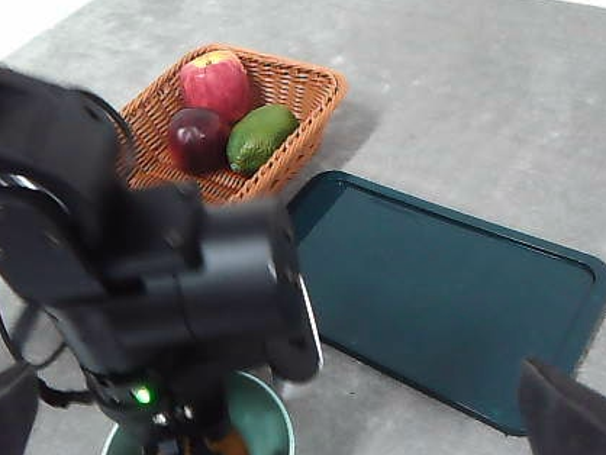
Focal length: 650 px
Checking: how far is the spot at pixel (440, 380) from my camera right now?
46.1cm

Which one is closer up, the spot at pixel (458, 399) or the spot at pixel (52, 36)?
the spot at pixel (458, 399)

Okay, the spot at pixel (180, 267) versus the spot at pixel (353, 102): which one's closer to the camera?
the spot at pixel (180, 267)

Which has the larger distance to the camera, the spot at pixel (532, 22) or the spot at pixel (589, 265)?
the spot at pixel (532, 22)

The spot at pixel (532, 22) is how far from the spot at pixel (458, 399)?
48.3cm

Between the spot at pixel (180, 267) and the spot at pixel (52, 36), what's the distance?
75.2cm

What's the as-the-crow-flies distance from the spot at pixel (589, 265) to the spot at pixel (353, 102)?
30.0cm

